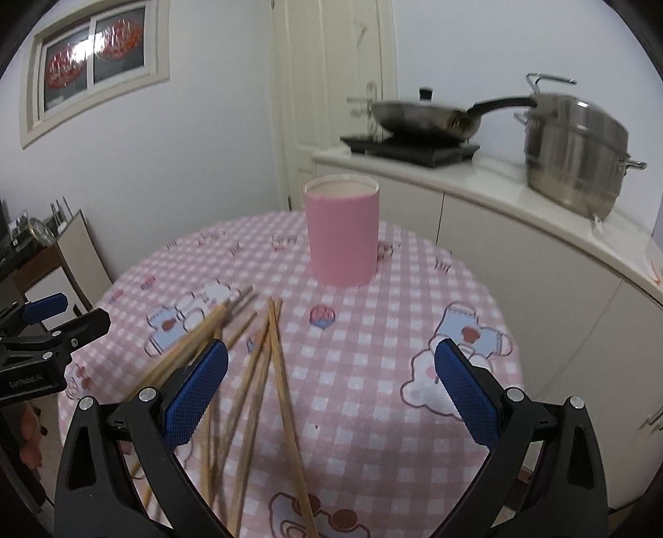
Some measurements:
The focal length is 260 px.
Operator: Between point (429, 295) and point (272, 273), which is at greater depth? Tell me briefly.
Robot: That would be point (272, 273).
Operator: Which one is closer up, point (405, 104) or point (168, 143)? Tell me briefly.
Robot: Point (405, 104) is closer to the camera.
Operator: Distance of point (473, 261) from the lens? Tell me briefly.
Robot: Depth: 43.4cm.
Operator: Tell which is farther away: point (192, 121) or point (268, 238). Tell me briefly.
Robot: Point (192, 121), it's more distant.
